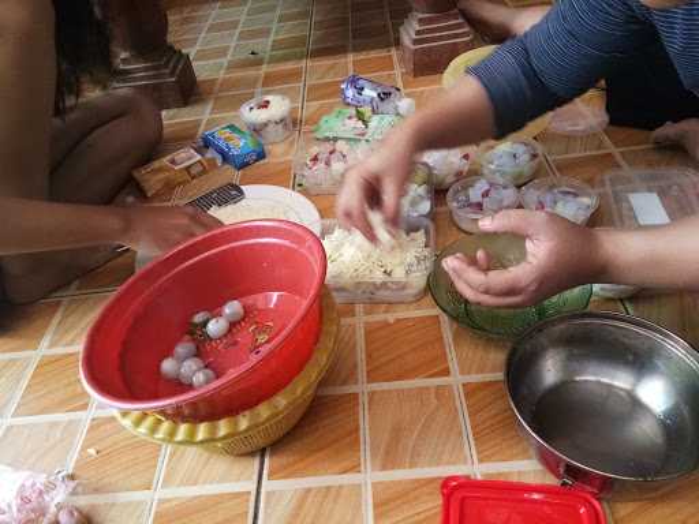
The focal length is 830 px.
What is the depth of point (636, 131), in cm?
135.5
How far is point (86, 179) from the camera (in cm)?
137.5
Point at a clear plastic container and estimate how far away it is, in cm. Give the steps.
Position in the image: (384, 284)
Edges: (332, 292), (433, 257)
Size in pixels = √((433 - 332)² + (292 - 257)²) = 107 px
Physical size ≈ 14.5 cm
Distance = focal length × physical size / size in pixels = 830 × 14.5 / 107 = 112.5 cm
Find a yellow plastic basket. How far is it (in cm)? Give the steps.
Position in the image: (250, 419)
Edges: (154, 441), (335, 356)
Size in pixels = √((335 - 154)² + (441 - 356)²) = 200 px
Physical size ≈ 21.7 cm
Distance = focal length × physical size / size in pixels = 830 × 21.7 / 200 = 90.1 cm
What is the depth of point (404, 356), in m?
1.067
